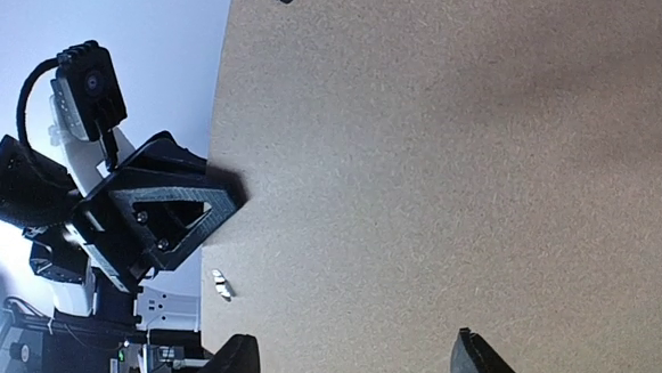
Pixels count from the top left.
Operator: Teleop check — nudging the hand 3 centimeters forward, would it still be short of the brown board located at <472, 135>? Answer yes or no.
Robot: yes
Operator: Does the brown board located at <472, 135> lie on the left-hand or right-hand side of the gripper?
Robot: right
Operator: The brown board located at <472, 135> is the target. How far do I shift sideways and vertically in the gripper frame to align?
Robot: right 4.2 centimeters and up 3.4 centimeters
